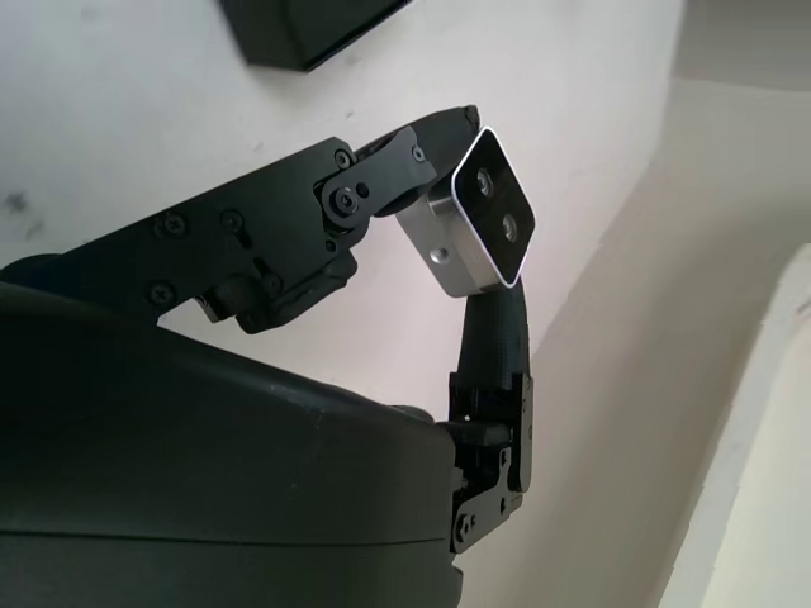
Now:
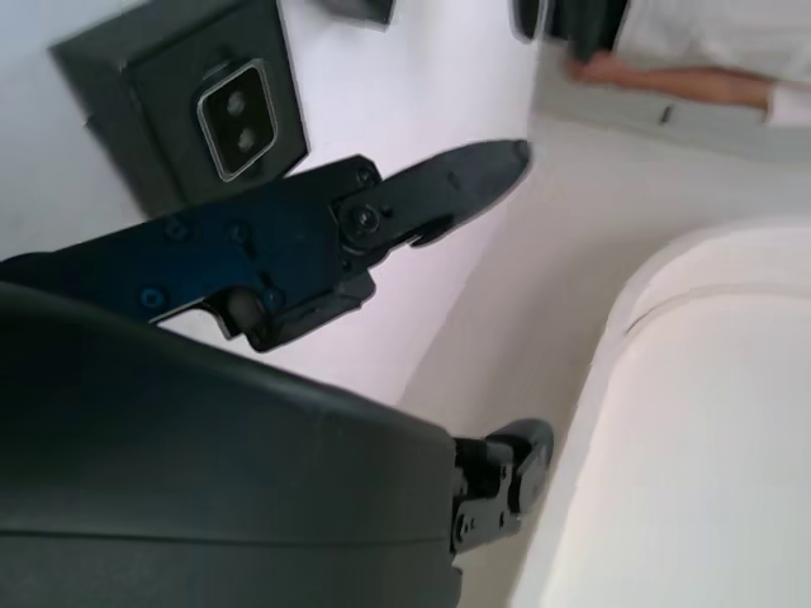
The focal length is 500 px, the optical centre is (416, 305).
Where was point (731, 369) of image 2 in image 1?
out of view
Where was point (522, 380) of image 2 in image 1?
[650, 359]
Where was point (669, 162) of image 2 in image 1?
out of view
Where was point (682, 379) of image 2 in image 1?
out of view
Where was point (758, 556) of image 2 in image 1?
out of view
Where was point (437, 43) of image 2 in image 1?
out of view
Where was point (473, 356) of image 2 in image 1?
[590, 330]
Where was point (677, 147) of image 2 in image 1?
out of view
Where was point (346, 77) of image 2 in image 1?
out of view
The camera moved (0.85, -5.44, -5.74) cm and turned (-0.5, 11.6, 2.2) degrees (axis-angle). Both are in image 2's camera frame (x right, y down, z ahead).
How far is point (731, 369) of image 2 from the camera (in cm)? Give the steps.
In image 1: out of view, so can't triangulate
Depth ~ 62.6 cm
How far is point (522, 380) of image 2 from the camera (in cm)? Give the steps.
In image 1: (650, 359)
Lens distortion: small
With the camera's turn undone = (650, 359) rotated by (0.5, -11.6, -2.2) degrees = (537, 344)
Parallax in y = 344 - 380 = -36 px
Pixels from centre = 344 - 305 = 39 px
Depth = (focal length * move down - pixels from centre * move ahead) / parallax = (500 * (-5.44) - 39 * (-5.74)) / (-36) = (-2720 - (-223.86)) / (-36) = -2496.14 / (-36) = 69.3 cm
